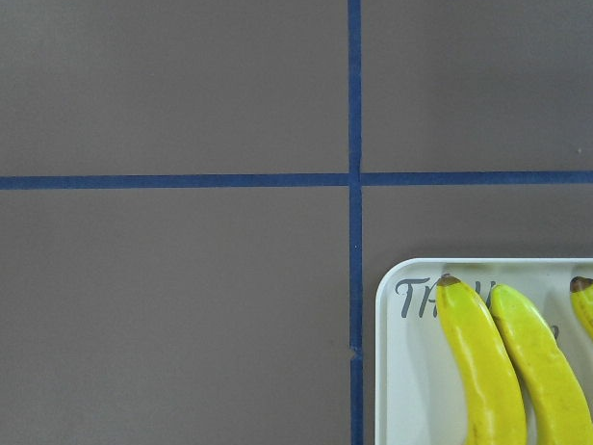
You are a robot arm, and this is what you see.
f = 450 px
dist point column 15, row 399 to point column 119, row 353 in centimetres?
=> 9.2
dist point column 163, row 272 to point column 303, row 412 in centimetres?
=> 15.8
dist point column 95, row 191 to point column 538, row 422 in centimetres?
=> 37.8
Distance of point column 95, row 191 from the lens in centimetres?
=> 34.9
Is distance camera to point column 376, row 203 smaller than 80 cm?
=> yes
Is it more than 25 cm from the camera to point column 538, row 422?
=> yes
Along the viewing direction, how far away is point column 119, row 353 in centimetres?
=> 35.3
